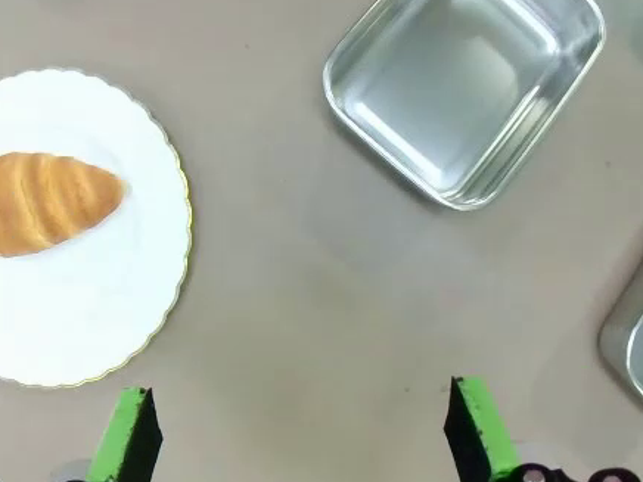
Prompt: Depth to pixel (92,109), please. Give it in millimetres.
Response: 330 mm, roughly.

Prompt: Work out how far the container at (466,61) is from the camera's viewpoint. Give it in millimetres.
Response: I'd estimate 355 mm.

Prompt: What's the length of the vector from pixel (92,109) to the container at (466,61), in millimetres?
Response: 262 mm

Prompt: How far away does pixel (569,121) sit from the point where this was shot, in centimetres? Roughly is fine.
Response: About 36 cm.

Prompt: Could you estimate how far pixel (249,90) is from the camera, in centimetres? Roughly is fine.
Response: About 35 cm.

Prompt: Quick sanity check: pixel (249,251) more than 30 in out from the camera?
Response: Nope

